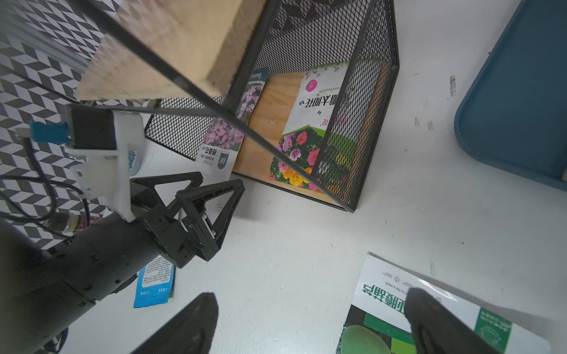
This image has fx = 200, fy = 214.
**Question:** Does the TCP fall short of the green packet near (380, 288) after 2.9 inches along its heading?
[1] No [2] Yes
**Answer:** [1]

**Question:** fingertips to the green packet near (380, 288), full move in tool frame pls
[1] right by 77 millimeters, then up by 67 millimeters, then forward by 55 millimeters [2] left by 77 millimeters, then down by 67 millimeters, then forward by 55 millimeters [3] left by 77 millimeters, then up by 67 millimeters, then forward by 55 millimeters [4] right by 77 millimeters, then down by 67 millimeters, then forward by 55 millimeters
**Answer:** [4]

